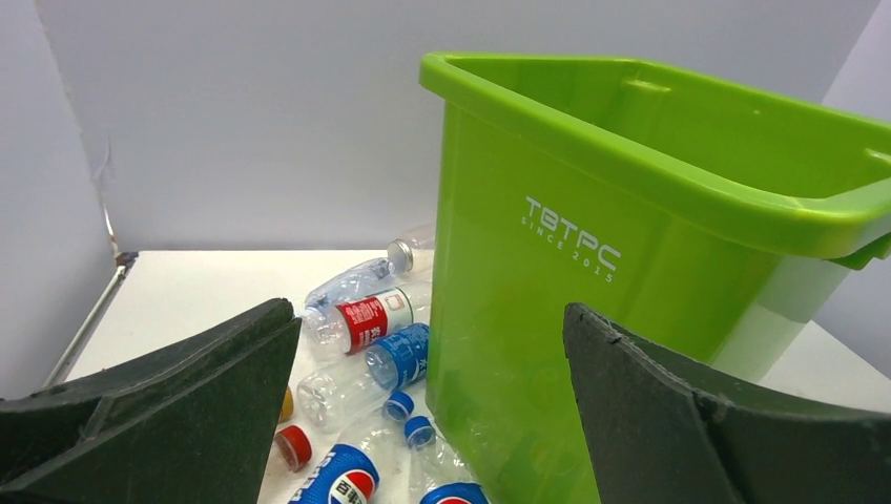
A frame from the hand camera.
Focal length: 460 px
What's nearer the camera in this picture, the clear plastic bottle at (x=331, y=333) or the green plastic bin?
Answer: the green plastic bin
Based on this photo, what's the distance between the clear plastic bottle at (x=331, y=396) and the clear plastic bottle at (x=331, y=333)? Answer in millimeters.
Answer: 81 mm
